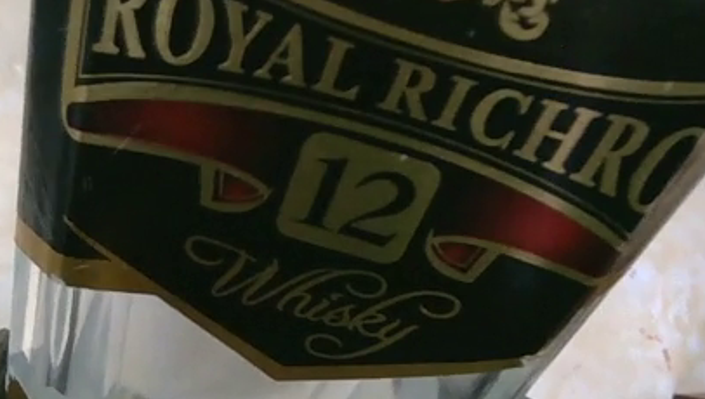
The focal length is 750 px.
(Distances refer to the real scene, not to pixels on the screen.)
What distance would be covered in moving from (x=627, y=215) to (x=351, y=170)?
0.078 feet

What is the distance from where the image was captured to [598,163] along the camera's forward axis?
6.4 cm

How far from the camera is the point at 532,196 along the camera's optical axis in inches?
2.59

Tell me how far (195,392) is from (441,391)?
2.7 centimetres

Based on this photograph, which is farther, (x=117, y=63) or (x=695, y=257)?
(x=695, y=257)

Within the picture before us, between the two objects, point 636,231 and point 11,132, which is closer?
point 636,231

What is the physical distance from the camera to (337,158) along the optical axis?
64 millimetres

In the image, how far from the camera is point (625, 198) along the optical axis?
0.066m

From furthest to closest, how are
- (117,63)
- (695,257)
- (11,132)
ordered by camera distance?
(695,257)
(11,132)
(117,63)

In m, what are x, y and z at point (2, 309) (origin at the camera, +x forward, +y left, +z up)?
(0.187, 0.093, -0.029)

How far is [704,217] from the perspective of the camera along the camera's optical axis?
312 millimetres

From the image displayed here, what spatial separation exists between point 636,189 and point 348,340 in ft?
0.097

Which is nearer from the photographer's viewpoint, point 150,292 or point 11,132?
point 150,292

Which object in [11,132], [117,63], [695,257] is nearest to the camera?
[117,63]

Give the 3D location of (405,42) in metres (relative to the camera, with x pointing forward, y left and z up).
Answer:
(0.058, -0.004, 0.012)

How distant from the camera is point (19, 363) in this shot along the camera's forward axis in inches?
3.26

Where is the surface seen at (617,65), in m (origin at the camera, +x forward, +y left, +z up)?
(0.059, -0.019, 0.010)

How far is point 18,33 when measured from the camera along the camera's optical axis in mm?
196

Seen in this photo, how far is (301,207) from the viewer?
6.6cm

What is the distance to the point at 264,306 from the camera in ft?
0.240

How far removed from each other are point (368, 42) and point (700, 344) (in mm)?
287

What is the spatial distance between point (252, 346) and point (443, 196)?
0.026 metres
